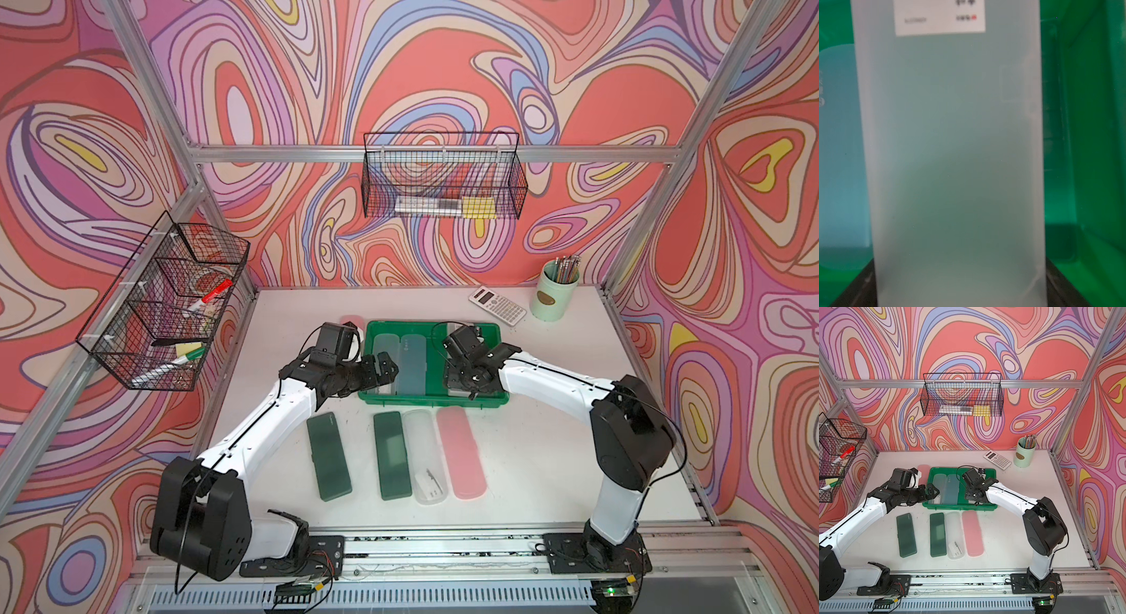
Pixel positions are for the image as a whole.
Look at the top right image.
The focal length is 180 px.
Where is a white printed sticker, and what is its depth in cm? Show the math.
Location: (941, 15)
Endpoints: (893, 17), (985, 15)
Size in pixels = √((985 − 893)² + (17 − 15)²) = 92 px
Physical size ≈ 3.6 cm
Depth = focal length × physical size / size in pixels = 180 × 3.6 / 92 = 7.0 cm
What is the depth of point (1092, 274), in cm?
13.7
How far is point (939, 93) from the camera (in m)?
0.073
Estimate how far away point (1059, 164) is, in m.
0.170
